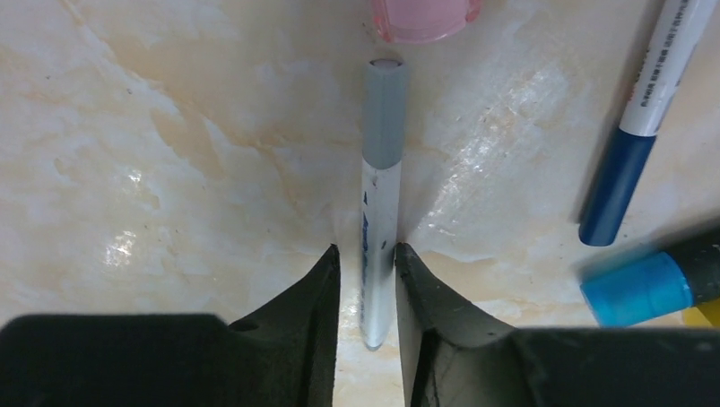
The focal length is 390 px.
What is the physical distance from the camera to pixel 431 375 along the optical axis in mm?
68

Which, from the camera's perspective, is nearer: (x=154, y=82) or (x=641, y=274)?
(x=154, y=82)

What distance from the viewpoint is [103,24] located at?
0.110 meters

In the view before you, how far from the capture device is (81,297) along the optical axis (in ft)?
0.577

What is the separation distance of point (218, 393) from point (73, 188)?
142mm

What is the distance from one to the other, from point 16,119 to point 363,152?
0.114 meters

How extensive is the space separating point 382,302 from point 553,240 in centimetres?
7.2

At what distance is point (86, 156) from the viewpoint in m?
0.135

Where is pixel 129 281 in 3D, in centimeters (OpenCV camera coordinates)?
(-10.0, 3.4, 16.9)

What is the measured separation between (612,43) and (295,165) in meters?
0.102

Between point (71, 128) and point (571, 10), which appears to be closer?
point (571, 10)

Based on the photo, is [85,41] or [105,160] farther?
[105,160]

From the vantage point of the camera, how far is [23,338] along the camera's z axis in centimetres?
3.3

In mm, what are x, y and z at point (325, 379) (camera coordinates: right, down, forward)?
(-8, 41, 91)

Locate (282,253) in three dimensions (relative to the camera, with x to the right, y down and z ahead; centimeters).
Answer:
(-3.1, 2.0, 15.6)

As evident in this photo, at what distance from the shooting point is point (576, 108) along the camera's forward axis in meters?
0.117

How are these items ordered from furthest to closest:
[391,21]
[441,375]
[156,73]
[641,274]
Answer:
[641,274]
[156,73]
[391,21]
[441,375]

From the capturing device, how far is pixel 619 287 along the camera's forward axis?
142mm

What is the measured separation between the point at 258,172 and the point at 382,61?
5.7 centimetres

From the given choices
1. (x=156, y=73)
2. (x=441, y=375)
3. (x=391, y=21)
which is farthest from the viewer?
(x=156, y=73)

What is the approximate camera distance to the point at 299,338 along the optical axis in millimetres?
64

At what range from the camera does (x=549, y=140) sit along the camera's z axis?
12.3 centimetres
